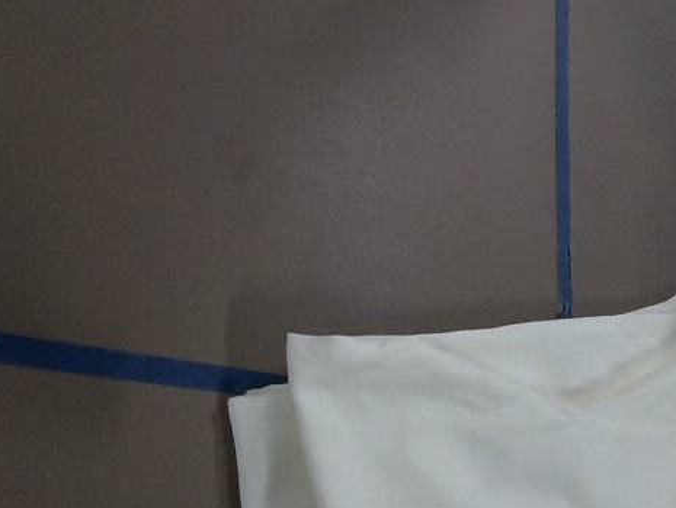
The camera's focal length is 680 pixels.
Seen from the camera, the spot at (196, 431) lies at a depth of 24.8 cm.
The distance between the lens and the spot at (592, 504) is 30.5 cm.
The estimated depth of the spot at (614, 41) from the camera is 41.6 cm.
The distance between the lens and the spot at (204, 255) is 26.6 cm.
From the viewpoint of this photo, the spot at (37, 300) is 23.6 cm away.
